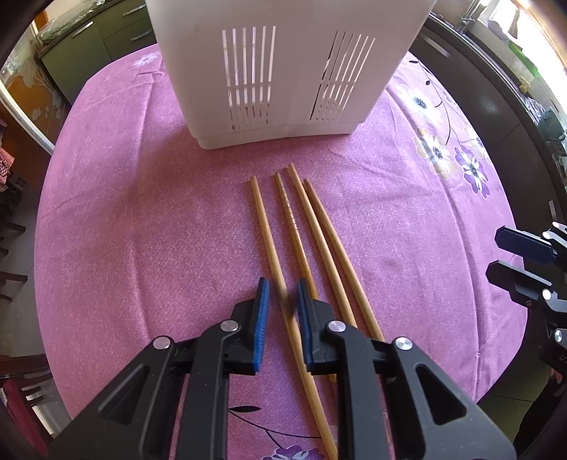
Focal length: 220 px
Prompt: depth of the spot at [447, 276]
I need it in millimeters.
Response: I'd estimate 141mm.

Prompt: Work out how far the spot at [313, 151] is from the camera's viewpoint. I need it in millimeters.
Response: 158mm, roughly.

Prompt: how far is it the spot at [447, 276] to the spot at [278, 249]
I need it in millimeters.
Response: It's about 145mm.

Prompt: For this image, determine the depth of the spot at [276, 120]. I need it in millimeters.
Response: 133mm, roughly.

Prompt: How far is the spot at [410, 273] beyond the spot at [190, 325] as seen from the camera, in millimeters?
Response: About 22mm further away.

